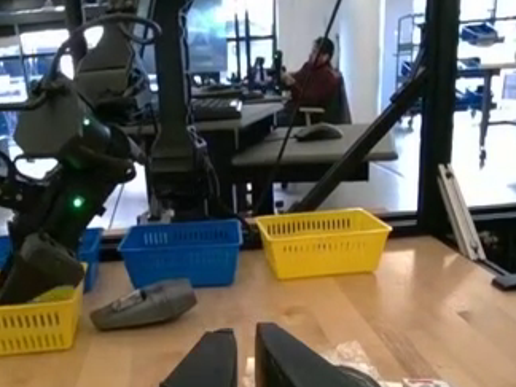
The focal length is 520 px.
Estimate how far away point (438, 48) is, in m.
0.682
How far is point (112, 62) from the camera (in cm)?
49.8
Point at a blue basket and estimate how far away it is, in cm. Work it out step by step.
Pixel: (168, 250)
Edge pixels: (121, 255), (238, 252)
Apparent size = √((238 - 121)² + (255 - 252)²) = 117 px
Physical size ≈ 13.9 cm
Depth = focal length · physical size / apparent size = 520 · 13.9 / 117 = 61.8 cm
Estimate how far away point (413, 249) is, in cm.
70.8
